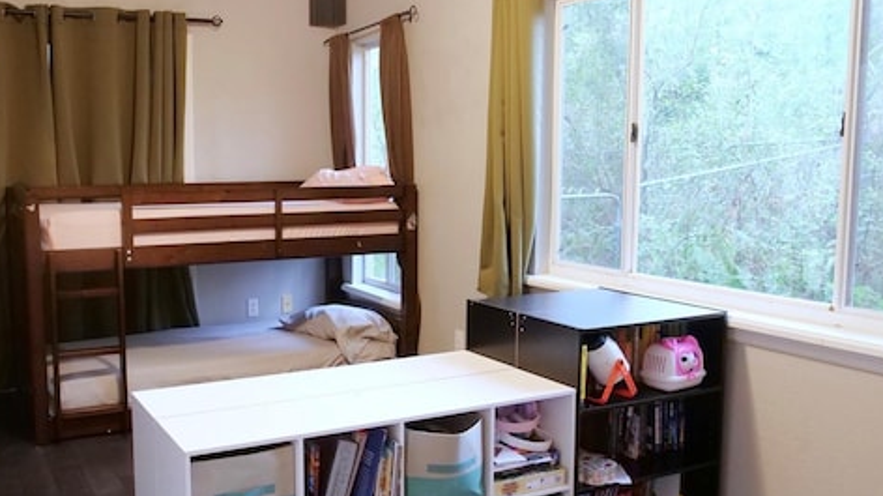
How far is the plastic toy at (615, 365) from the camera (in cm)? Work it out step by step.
Edge pixels: (604, 335), (604, 404)
Physical size ≈ 20.7 cm
Size in pixels = 404 - 335 = 69 px
Focal length ≈ 860 px
Distance = focal length · physical size / size in pixels = 860 · 20.7 / 69 = 258.0 cm
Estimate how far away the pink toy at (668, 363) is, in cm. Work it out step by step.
Edge pixels: (639, 370), (706, 370)
Physical size ≈ 20.6 cm
Size in pixels = 706 - 639 = 67 px
Distance = focal length · physical size / size in pixels = 860 · 20.6 / 67 = 264.4 cm
